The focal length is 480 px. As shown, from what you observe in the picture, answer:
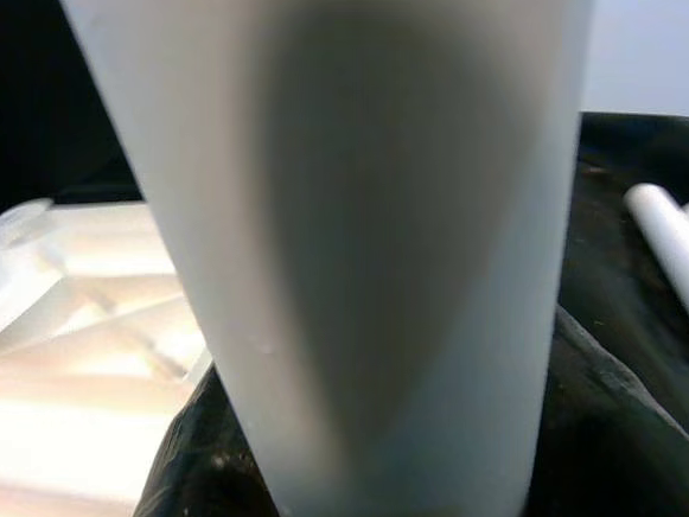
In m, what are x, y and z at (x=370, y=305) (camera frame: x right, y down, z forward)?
(0.003, 0.005, 0.053)

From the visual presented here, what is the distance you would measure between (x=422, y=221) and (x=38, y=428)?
0.932ft

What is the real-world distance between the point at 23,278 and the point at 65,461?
188 millimetres

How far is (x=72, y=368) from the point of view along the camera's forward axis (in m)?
0.286

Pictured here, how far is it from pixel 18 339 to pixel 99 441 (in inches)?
4.28

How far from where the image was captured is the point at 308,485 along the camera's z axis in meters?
0.058

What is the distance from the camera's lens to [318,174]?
4.7cm

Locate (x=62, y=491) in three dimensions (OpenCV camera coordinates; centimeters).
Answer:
(-12.9, 10.6, 21.6)

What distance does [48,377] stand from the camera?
0.281 metres

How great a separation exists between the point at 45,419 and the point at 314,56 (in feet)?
0.952

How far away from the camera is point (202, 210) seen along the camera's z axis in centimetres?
5.2

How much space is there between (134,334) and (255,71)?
0.310 m

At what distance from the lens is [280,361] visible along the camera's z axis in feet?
0.190

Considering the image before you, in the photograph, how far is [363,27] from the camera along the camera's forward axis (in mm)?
43

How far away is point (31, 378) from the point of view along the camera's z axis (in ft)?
0.921

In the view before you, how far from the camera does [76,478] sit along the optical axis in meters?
0.226

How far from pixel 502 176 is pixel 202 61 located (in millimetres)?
33

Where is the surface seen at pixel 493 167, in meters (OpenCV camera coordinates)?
(0.016, -0.010, 0.051)
